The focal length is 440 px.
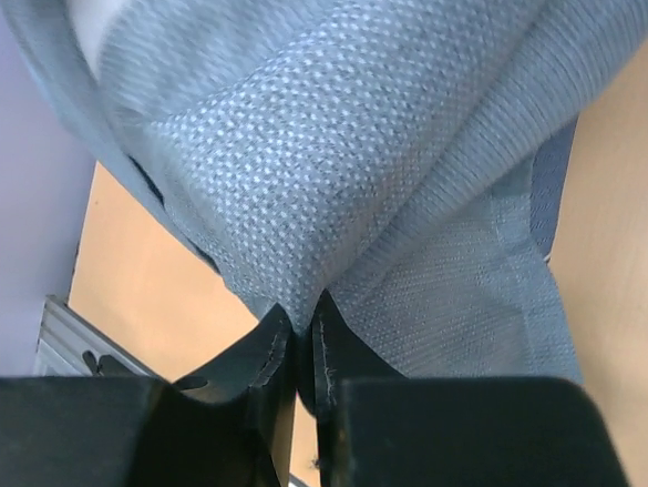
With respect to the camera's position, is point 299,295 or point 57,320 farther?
point 57,320

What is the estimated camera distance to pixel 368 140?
0.106m

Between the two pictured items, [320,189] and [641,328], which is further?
[641,328]

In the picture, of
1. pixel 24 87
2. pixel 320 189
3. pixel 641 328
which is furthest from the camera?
pixel 24 87

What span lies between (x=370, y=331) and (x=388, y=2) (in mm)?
107

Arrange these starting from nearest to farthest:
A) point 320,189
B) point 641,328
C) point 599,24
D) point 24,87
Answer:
1. point 320,189
2. point 599,24
3. point 641,328
4. point 24,87

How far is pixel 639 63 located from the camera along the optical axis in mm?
253

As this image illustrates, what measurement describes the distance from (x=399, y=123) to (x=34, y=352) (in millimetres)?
787

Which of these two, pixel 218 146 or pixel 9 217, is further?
pixel 9 217

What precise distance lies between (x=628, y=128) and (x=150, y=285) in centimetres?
49.6

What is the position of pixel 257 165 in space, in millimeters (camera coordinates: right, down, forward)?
(-16, -19, 105)

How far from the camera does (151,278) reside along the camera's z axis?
21.00 inches

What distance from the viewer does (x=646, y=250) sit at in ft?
0.807

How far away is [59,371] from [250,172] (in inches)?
28.01

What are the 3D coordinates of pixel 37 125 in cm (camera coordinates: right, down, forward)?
(-40.1, -16.4, 60.5)

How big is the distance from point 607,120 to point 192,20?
0.250 metres

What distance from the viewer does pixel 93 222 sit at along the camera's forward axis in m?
0.628

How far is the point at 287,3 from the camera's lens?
118mm

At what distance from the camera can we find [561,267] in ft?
0.888

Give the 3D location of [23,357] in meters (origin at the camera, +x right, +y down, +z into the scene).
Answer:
(-0.476, 0.181, 0.684)

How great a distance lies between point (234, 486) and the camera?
6.0 cm

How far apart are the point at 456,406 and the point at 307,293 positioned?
7.8 cm

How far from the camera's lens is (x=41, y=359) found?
701mm
